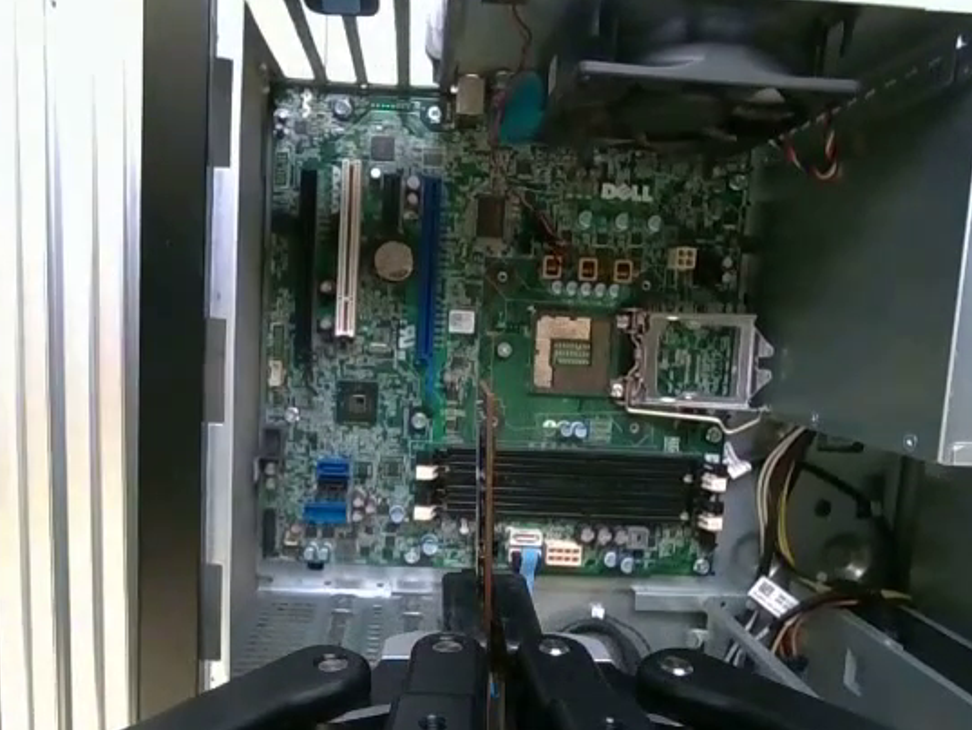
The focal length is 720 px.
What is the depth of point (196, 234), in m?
0.208
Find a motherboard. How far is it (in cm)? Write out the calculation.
Pixel: (442, 261)
Endpoints: (263, 325), (736, 352)
Span in the image = sqrt((736 - 263)**2 + (352 - 325)**2) = 474 px
Actual span ~ 24.3 cm
Distance = focal length * actual span / span in the image = 720 * 24.3 / 474 = 36.9 cm
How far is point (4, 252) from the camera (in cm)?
37.2
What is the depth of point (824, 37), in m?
0.228
